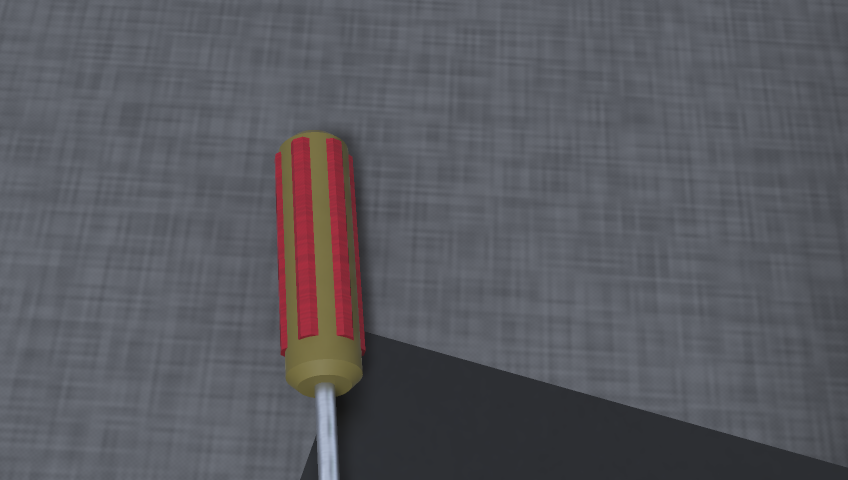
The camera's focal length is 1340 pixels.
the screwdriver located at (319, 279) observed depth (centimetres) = 36
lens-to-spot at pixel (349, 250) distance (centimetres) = 37
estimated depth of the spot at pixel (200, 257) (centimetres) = 38
